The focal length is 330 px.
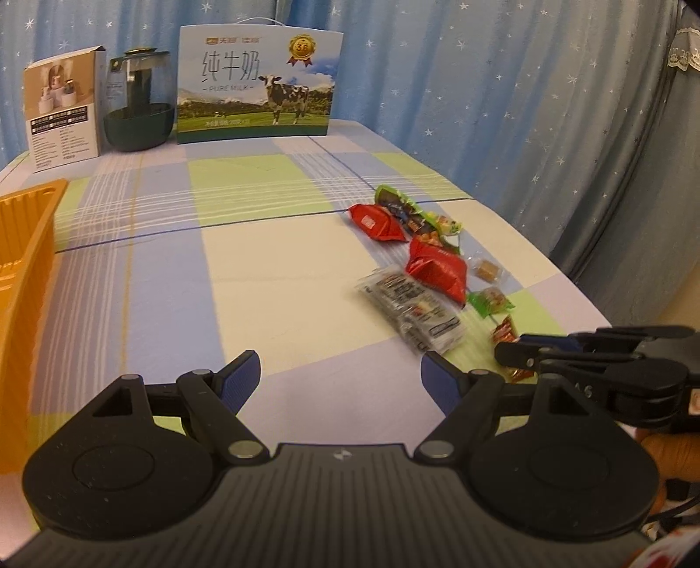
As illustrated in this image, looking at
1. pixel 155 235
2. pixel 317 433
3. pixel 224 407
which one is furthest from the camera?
pixel 155 235

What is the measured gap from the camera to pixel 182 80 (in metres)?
0.390

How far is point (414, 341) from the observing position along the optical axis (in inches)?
8.83

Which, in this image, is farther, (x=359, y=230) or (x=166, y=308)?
(x=359, y=230)

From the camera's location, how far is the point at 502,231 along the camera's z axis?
39.6 cm

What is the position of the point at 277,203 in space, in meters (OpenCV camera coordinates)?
(-0.070, -0.080, 0.347)

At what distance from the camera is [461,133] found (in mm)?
780

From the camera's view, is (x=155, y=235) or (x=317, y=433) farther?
(x=155, y=235)

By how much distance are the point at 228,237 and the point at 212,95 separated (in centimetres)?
30.5

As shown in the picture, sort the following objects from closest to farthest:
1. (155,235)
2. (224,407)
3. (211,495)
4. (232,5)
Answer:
1. (211,495)
2. (224,407)
3. (155,235)
4. (232,5)

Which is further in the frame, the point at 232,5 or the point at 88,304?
the point at 232,5

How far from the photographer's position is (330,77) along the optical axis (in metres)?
0.493

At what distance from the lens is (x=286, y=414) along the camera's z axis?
0.173m

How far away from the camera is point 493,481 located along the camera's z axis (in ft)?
0.153

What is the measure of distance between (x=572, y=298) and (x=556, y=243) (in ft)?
2.704

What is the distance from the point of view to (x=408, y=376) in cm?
20.8

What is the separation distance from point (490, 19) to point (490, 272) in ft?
2.403

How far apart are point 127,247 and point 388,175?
35.5 cm

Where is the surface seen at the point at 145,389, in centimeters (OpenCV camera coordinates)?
(-5.9, 3.4, 8.0)

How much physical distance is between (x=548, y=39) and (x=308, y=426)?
107.6cm

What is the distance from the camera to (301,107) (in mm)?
510

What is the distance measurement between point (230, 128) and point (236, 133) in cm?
1.5

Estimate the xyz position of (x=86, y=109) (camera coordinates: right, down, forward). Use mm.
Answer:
(-392, -257, 334)
